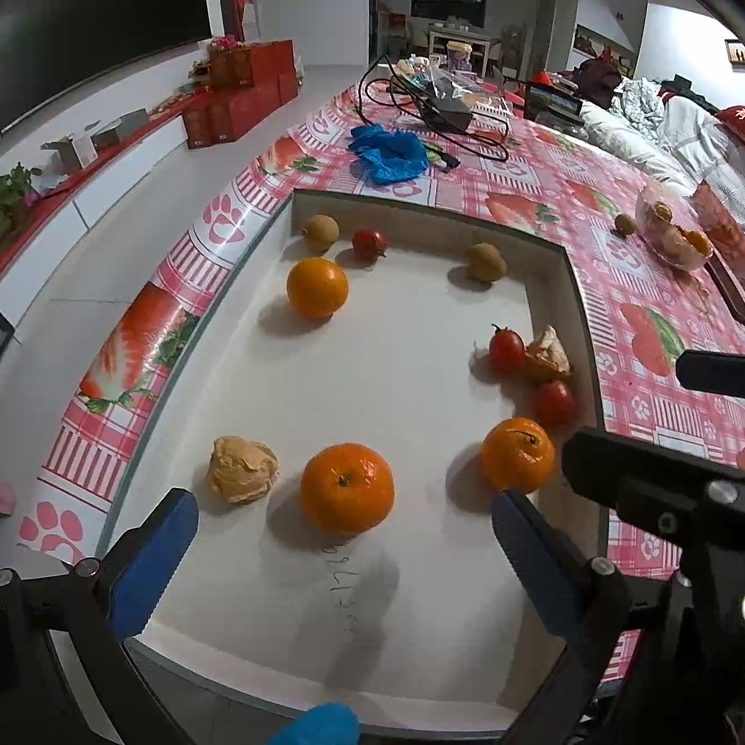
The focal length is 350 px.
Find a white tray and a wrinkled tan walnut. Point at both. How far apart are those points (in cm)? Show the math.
White tray: at (411, 622), depth ≈ 12.7 cm
Wrinkled tan walnut: at (243, 466), depth ≈ 13.7 cm
Gap in the image plane ≈ 9.8 cm
Depth gap = 13.7 - 12.7 = 1.0 cm
Distance = sqrt(gap in the image plane^2 + depth gap^2) = sqrt(9.8^2 + 1.0^2) = 9.9 cm
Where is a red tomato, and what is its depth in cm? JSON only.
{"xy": [555, 404], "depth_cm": 16.0}
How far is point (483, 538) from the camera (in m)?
0.144
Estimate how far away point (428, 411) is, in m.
0.176
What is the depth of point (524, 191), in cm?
30.4
